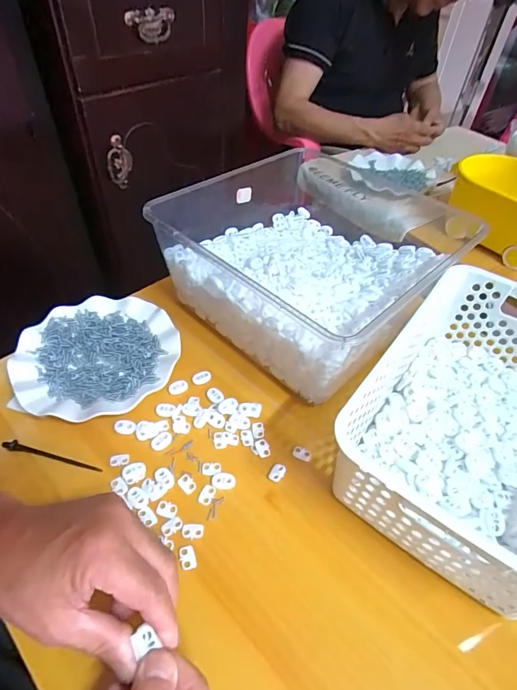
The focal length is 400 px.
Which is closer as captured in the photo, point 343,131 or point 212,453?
point 212,453

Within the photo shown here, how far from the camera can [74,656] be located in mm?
289

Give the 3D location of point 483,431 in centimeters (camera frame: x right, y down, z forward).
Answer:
(22.7, 8.7, 40.1)

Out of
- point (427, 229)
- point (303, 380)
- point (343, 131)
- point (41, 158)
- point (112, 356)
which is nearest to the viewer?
point (303, 380)

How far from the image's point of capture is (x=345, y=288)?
18.93 inches

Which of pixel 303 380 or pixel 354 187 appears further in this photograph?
pixel 354 187

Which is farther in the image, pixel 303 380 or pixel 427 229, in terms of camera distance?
pixel 427 229

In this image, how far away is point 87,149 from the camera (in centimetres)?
66.9

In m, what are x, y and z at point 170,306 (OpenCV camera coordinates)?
(-0.122, -0.054, 0.552)

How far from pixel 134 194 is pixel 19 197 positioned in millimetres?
195

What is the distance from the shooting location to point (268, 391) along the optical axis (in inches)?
18.34

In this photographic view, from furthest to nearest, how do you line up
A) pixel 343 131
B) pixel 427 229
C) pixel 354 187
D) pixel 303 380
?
pixel 343 131 > pixel 354 187 > pixel 427 229 > pixel 303 380

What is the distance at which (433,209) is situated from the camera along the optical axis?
769 mm

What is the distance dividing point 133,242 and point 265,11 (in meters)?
1.149

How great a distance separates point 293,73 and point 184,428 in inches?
37.44

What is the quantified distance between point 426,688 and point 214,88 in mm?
917

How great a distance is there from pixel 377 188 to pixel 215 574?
0.744 meters

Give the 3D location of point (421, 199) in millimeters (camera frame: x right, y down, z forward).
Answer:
(322, -287, 784)

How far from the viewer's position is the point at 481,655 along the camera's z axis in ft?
1.000

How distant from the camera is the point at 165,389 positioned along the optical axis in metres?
0.451

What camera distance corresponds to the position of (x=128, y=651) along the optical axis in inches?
9.39

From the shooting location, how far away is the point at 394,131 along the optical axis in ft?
3.031

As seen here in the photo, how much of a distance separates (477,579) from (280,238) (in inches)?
18.91
